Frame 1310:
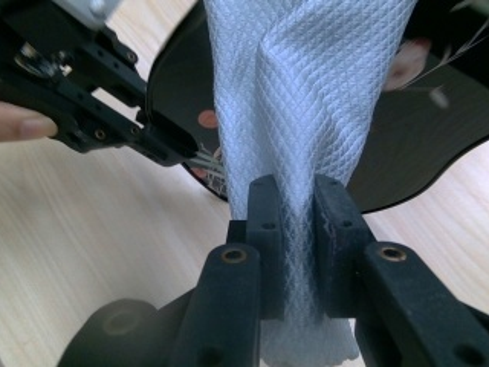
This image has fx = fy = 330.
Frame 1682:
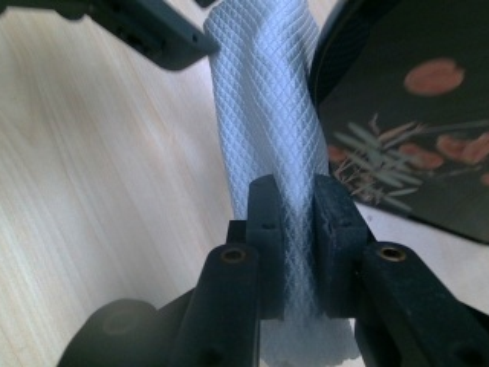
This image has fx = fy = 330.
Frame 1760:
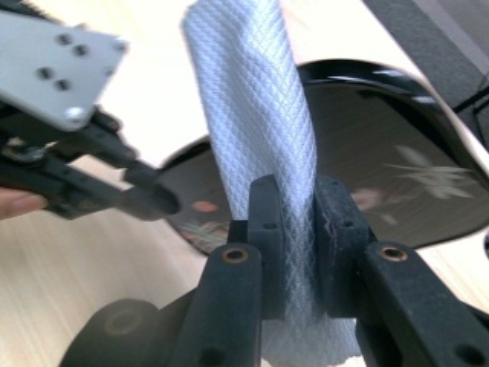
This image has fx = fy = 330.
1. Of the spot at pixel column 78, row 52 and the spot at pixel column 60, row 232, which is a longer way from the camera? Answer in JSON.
{"result": "spot at pixel column 60, row 232"}
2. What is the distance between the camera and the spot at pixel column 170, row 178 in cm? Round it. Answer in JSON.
{"result_cm": 20}
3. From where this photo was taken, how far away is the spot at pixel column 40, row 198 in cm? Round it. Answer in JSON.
{"result_cm": 18}
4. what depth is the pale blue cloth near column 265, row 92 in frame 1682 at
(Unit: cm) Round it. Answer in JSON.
{"result_cm": 10}
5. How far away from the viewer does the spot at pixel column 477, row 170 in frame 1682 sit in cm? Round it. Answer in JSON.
{"result_cm": 13}
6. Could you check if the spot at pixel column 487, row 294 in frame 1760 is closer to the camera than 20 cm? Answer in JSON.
{"result": false}
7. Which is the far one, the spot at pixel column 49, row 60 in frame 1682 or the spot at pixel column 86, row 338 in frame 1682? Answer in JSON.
{"result": "spot at pixel column 49, row 60 in frame 1682"}
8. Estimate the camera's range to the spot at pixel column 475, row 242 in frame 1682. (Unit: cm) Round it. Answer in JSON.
{"result_cm": 21}
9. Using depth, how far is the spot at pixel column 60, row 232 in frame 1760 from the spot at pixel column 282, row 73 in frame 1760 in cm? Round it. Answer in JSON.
{"result_cm": 30}
